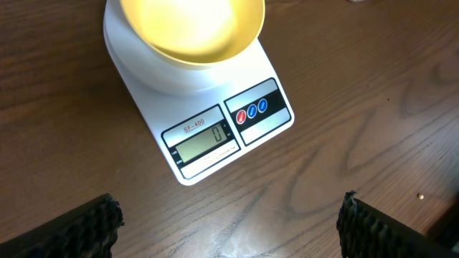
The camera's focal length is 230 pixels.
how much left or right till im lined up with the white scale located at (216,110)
Left by 16 millimeters
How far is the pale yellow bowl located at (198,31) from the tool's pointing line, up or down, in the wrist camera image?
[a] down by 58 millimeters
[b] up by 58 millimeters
b
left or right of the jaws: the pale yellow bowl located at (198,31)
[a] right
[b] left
b
